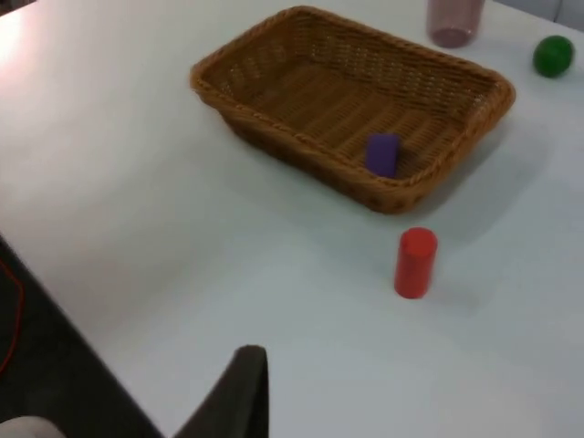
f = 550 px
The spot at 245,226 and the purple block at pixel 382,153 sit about 15 centimetres from each other.
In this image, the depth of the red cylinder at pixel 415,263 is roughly 42 centimetres.
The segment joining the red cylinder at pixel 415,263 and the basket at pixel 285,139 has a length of 18 centimetres.
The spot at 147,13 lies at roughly 81 centimetres from the camera.
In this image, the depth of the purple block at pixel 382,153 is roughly 53 centimetres.
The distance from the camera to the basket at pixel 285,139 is 52 centimetres.
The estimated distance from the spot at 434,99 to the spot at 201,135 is 26 centimetres.
